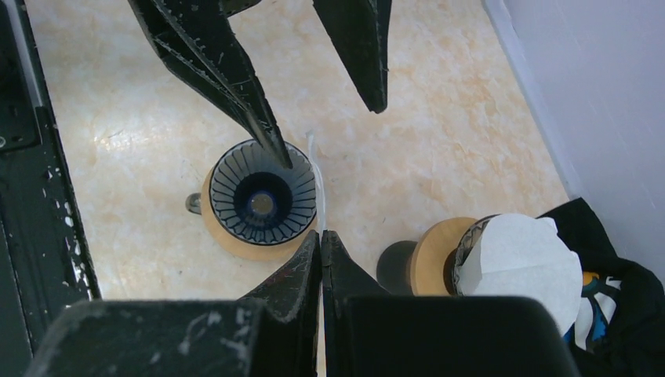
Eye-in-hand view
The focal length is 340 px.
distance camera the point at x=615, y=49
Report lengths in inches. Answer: About 19in
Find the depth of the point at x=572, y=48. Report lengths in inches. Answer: About 21in
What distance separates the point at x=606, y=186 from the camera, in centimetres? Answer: About 55cm
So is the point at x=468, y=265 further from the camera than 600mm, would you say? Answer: No
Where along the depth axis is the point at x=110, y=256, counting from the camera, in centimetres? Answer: About 39cm
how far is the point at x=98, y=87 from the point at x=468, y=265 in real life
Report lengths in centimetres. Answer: About 48cm
